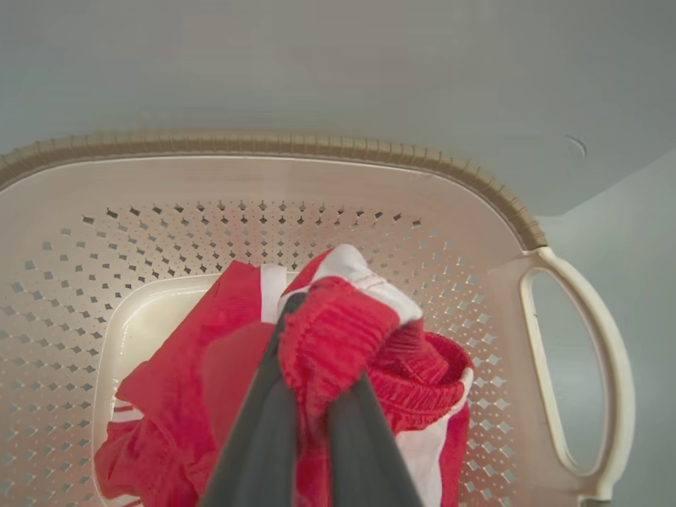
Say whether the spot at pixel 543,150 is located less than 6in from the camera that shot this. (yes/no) no
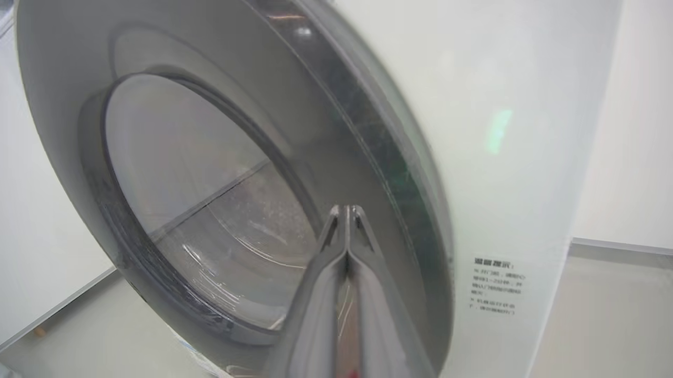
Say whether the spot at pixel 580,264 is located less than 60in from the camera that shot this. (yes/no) yes
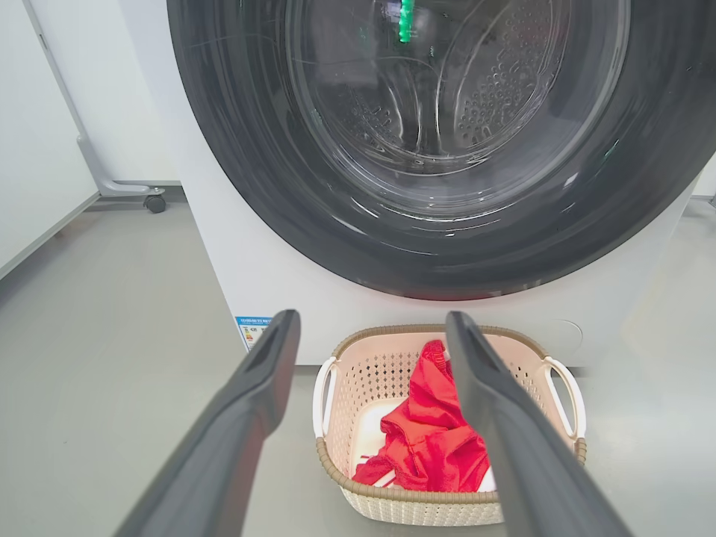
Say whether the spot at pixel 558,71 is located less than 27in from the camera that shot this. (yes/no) yes
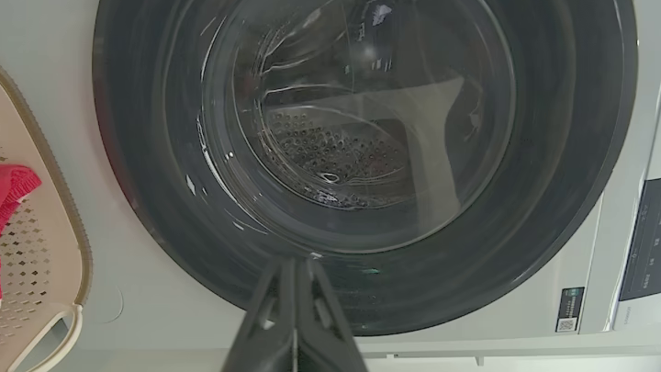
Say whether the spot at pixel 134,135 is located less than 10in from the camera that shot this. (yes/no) no
